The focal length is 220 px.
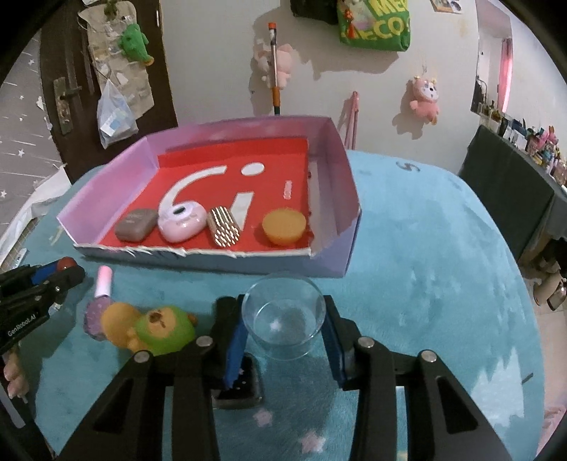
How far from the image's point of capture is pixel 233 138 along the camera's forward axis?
29.6 cm

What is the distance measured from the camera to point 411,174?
0.931 ft

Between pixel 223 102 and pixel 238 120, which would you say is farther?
pixel 223 102

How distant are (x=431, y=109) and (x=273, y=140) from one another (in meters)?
0.985

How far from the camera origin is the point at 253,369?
0.107 meters

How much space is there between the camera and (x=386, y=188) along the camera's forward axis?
256 millimetres

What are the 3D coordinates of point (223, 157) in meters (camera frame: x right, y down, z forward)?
(-0.094, -0.138, 0.310)

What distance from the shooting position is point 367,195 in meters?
0.244

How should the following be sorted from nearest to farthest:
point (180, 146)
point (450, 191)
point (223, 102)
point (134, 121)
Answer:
point (450, 191), point (180, 146), point (134, 121), point (223, 102)

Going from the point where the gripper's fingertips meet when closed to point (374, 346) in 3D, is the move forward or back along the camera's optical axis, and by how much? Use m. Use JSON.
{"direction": "back", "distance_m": 0.057}

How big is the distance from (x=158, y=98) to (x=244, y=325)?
1.377 meters

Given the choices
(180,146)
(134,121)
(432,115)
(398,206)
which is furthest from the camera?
(432,115)

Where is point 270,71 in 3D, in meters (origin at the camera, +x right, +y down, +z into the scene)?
(-0.062, -0.809, 0.762)

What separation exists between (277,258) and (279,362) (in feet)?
0.226

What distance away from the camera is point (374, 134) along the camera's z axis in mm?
995

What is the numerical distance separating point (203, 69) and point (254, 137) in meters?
1.068

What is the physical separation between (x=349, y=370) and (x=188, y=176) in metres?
0.321

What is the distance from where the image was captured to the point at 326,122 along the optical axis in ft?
0.870

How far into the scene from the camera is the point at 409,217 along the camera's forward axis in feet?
0.703

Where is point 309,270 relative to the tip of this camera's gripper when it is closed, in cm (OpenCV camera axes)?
(1.7, -1.9, 2.7)

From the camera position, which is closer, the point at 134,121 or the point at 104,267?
the point at 104,267

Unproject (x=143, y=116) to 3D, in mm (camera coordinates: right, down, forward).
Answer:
(-750, -691, 823)

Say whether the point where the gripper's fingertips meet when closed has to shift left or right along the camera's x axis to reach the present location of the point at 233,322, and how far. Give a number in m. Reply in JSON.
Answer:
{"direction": "left", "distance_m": 0.023}

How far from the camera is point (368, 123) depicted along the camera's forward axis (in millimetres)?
957

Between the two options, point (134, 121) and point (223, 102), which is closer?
point (134, 121)

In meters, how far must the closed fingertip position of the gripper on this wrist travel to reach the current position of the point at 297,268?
0.034

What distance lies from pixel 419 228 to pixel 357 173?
122 mm
